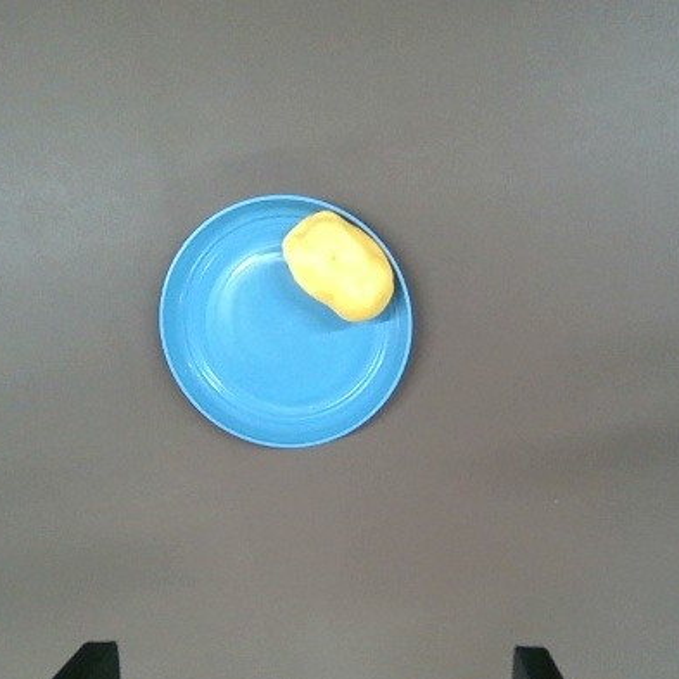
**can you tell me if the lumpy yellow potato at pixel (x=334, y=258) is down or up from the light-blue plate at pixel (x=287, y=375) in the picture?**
up

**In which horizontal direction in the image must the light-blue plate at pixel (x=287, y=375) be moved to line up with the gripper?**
right

